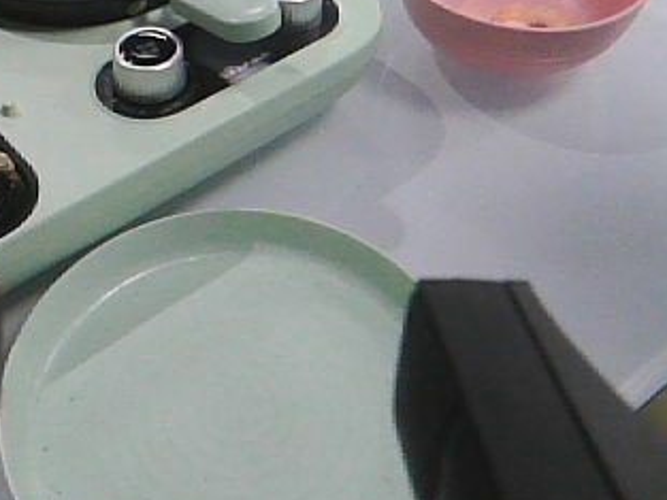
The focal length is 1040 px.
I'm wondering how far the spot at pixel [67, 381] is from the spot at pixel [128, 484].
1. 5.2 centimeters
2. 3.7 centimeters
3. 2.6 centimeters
1
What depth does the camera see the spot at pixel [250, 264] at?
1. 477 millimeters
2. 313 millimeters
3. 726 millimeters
1
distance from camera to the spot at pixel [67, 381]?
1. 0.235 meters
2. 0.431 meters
2
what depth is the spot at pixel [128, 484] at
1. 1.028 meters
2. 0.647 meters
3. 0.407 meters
3
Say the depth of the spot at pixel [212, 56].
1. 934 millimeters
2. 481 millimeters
2
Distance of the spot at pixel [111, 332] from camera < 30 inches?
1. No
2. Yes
2
